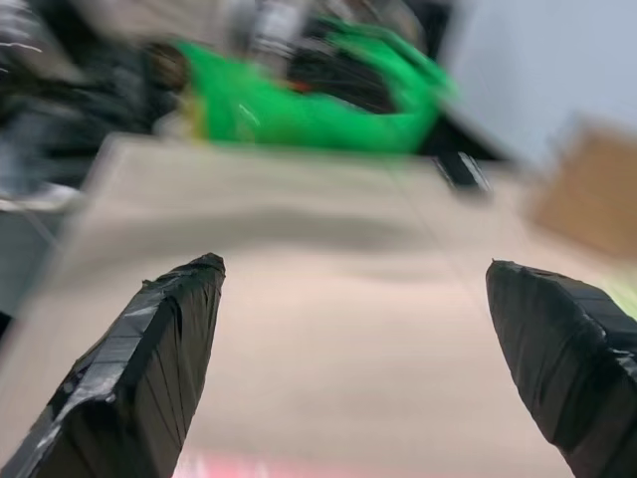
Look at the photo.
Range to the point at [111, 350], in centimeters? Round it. The depth is 6 cm.
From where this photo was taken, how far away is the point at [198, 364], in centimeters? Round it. That's 8 cm.
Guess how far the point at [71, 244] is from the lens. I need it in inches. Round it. 14 in, roughly.
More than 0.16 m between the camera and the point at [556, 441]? no
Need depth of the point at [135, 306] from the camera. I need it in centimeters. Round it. About 7 cm.
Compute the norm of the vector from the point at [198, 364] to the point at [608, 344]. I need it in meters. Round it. roughly 0.08 m
